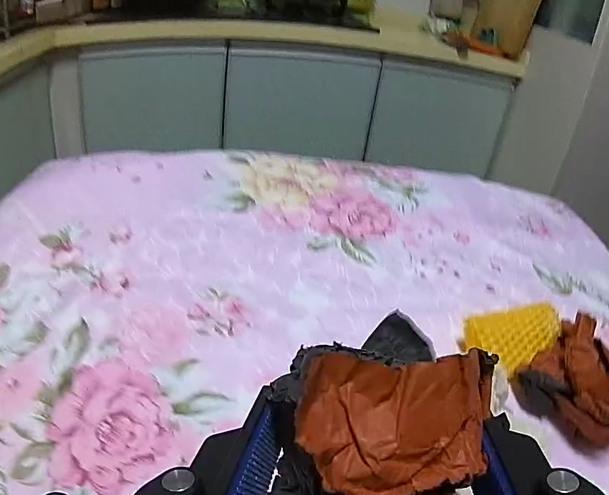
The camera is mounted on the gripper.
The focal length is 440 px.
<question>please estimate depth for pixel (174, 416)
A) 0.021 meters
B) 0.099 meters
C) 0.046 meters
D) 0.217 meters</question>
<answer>D)</answer>
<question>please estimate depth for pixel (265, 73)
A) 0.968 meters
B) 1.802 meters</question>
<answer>A)</answer>
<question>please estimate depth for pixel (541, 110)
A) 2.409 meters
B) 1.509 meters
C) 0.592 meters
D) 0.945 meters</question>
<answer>D)</answer>
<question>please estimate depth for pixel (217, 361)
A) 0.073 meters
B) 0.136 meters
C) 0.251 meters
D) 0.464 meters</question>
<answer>C)</answer>
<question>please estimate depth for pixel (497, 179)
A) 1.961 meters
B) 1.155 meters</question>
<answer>B)</answer>
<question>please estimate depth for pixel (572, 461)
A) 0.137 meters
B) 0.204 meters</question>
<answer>B)</answer>
